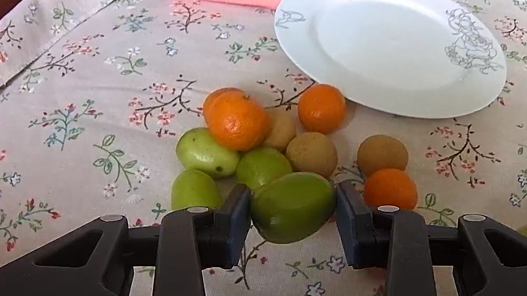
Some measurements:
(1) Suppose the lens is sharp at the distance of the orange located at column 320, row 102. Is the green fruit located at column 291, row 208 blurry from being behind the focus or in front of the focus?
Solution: in front of the focus
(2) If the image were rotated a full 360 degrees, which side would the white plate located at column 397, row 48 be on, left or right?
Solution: right
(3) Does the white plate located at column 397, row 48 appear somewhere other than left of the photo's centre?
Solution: yes
